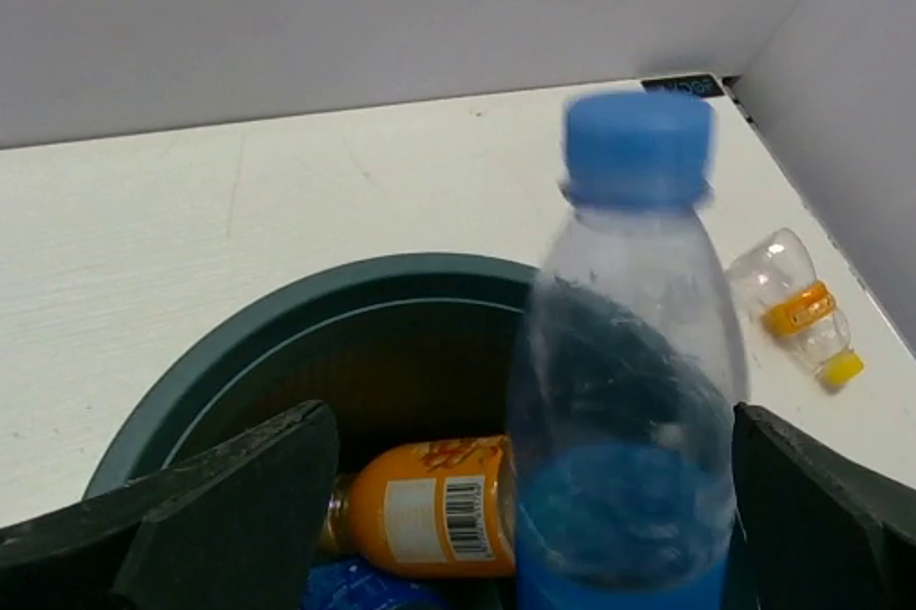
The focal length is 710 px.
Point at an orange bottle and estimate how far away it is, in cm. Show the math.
Pixel: (428, 513)
Edges: (416, 444), (419, 578)
Span in pixels = √((419 − 416)² + (578 − 444)²) = 134 px
Actual span ≈ 6.0 cm
Depth = focal length × actual span ÷ span in pixels = 710 × 6.0 ÷ 134 = 31.8 cm
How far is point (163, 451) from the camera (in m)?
0.203
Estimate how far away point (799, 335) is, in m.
0.632
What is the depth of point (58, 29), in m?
0.419
